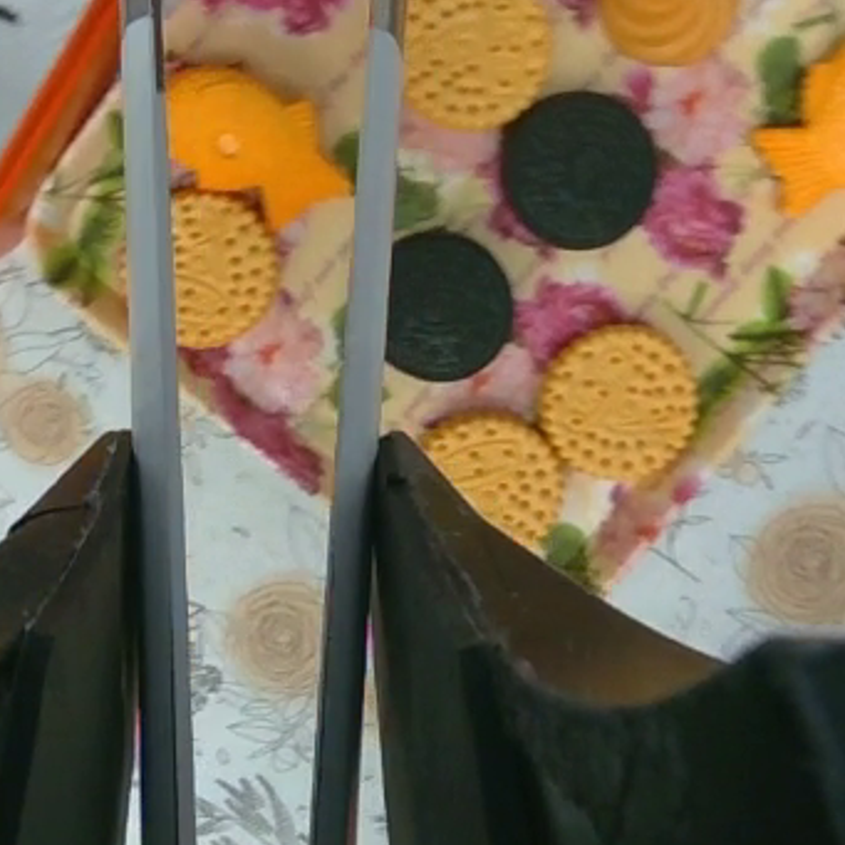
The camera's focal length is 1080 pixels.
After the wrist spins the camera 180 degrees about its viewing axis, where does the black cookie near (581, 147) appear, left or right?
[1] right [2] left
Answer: 2
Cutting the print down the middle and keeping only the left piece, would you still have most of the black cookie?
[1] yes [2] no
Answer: 2
